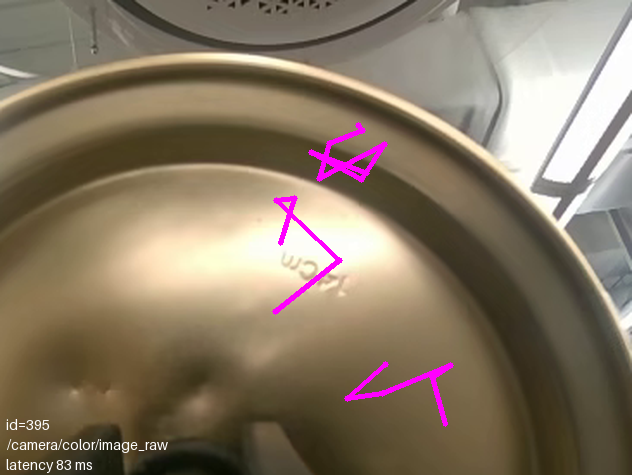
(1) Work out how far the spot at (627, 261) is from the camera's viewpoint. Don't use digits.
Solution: three hundred ninety-three centimetres
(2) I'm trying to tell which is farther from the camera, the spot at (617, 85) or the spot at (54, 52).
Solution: the spot at (54, 52)
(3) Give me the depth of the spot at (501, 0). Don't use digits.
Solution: two hundred twenty-six centimetres
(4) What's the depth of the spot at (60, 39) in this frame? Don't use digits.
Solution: two hundred eighteen centimetres
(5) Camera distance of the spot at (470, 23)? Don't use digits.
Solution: two hundred sixteen centimetres
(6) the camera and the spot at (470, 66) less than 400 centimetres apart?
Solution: yes
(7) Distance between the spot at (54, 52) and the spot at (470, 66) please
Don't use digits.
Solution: one hundred thirty-three centimetres
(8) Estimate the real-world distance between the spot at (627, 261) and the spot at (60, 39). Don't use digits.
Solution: three hundred twenty-two centimetres
